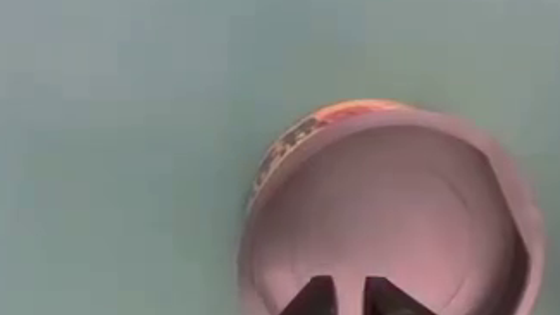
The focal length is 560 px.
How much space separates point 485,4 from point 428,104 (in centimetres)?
2.5

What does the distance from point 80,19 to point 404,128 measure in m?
0.077

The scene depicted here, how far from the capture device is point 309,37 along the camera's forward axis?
0.132m

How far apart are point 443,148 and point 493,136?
24mm

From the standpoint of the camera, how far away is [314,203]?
0.120 meters

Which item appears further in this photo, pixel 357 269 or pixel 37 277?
pixel 37 277

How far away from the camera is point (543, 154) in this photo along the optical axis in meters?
0.136

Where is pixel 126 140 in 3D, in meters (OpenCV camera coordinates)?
(-0.037, -0.004, 0.139)

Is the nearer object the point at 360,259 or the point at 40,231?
the point at 360,259

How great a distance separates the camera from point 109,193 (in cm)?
14.3

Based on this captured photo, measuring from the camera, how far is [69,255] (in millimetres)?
147

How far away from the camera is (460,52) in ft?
0.432

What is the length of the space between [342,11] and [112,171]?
0.067m

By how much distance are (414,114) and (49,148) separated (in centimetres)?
8.8

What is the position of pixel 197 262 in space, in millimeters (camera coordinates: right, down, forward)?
(-21, 28, 146)

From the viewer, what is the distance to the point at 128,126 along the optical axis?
0.455 feet

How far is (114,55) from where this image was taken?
5.31 inches

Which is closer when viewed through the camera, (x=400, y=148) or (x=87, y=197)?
(x=400, y=148)

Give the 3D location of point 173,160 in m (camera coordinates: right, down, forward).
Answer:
(-0.026, 0.001, 0.140)

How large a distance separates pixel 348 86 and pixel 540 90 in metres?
0.046

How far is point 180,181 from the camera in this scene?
141 millimetres
